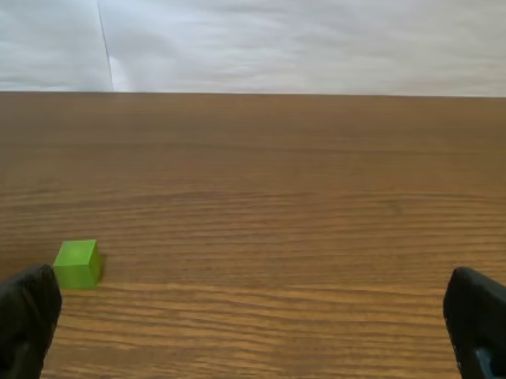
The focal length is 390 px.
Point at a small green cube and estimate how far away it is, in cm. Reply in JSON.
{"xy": [78, 260], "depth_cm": 29.7}
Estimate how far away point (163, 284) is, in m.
0.310
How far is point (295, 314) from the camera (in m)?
0.287
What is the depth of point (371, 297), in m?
0.301
